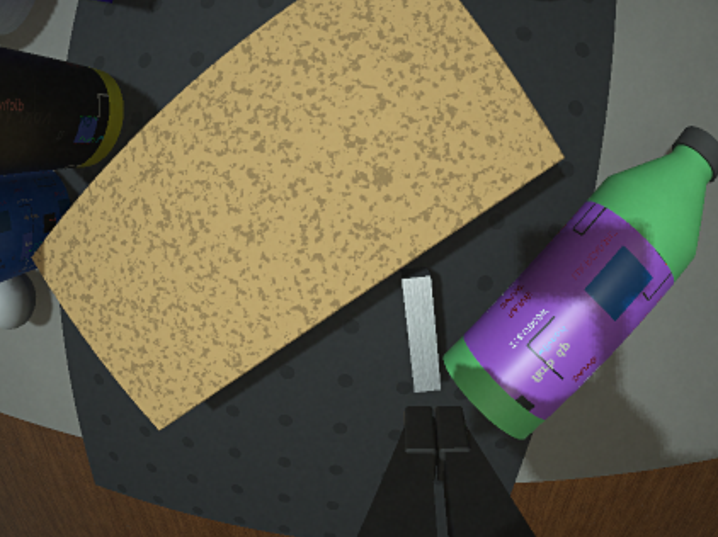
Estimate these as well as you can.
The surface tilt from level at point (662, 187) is 47°.
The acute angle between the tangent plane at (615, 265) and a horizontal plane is 27°.
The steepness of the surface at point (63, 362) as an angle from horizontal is 2°.
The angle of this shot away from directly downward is 14°.
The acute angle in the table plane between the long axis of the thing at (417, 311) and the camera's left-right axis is 82°.
